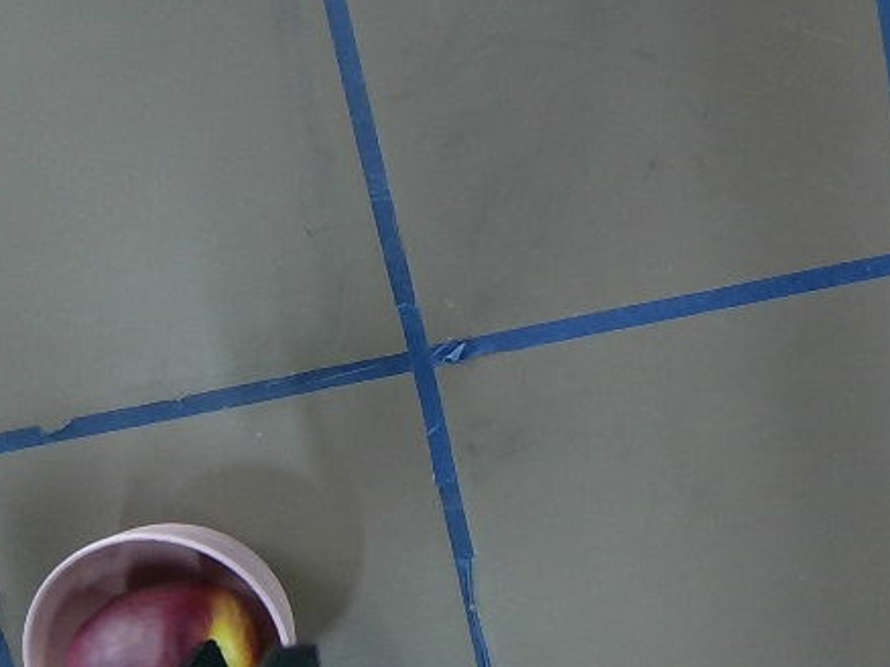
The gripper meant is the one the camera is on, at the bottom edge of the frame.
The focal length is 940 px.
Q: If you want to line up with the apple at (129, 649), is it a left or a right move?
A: The answer is left.
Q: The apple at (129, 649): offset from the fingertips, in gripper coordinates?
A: Move the gripper 19.0 centimeters to the left, 11.1 centimeters down and 23.9 centimeters forward.
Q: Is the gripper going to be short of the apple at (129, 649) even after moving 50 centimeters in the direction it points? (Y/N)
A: N
